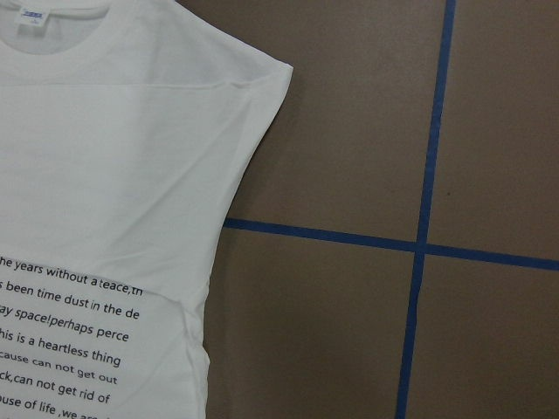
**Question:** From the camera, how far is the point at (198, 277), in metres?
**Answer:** 0.395m.

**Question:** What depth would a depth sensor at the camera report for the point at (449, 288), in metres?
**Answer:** 0.395m.

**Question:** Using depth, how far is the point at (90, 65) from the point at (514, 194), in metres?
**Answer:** 0.448m.

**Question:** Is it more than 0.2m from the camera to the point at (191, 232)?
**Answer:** Yes.

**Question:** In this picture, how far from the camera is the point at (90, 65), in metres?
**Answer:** 0.418m.

